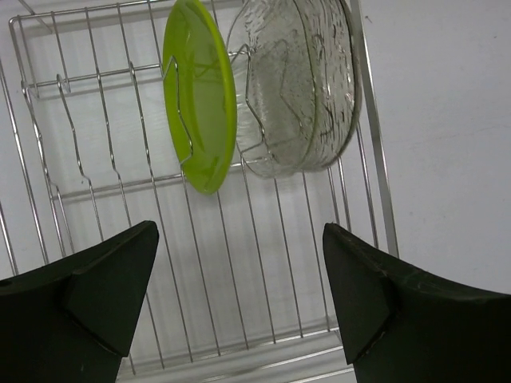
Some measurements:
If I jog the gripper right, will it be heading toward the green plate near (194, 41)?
No
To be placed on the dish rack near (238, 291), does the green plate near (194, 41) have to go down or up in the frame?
Down
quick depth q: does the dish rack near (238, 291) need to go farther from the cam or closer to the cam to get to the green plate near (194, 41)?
Closer
